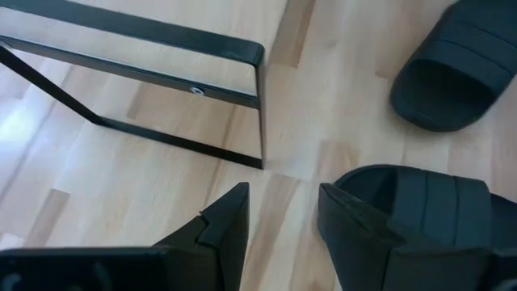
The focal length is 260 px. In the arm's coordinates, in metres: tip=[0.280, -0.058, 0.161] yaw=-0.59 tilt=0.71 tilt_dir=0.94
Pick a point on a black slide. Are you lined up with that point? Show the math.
Black slide: at (458, 72)
Where the gripper would land if lowered vertically: (266, 224)
Gap right in the picture: about 0.190 m
Gap up in the picture: about 0.139 m
Picture right, in the arm's axes = (cos(yaw), sin(yaw)) = (cos(-0.59), sin(-0.59)) = (0.831, -0.556)
Picture up, in the arm's axes = (-sin(yaw), cos(yaw)) = (0.556, 0.831)
Move = gap right * picture right + gap up * picture up = 0.190 * (0.831, -0.556) + 0.139 * (0.556, 0.831) = (0.235, 0.010) m
Goal = tip + move = (0.280, -0.058) + (0.235, 0.010) = (0.515, -0.048) m
Length of the move = sqrt(0.235^2 + 0.010^2) = 0.235 m
Lined up (within 0.02 m)? 0.235 >= 0.02, so no
